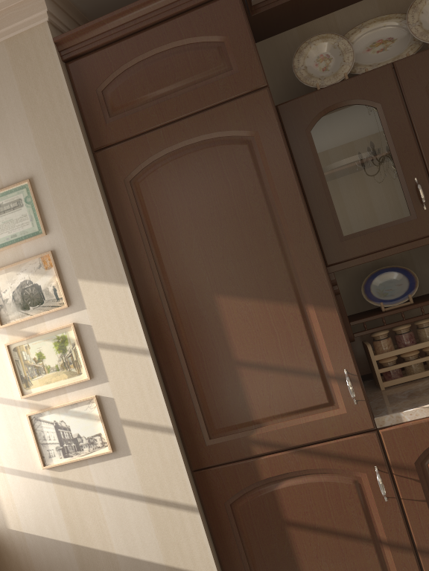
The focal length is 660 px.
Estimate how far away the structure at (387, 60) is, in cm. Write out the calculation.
Endpoints: (359, 66), (410, 49)
True span ≈ 19.4 cm
Apparent span = √((410 − 359)² + (66 − 49)²) = 54 px
Distance from the camera = focal length × true span / apparent span = 660 × 19.4 / 54 = 237.1 cm
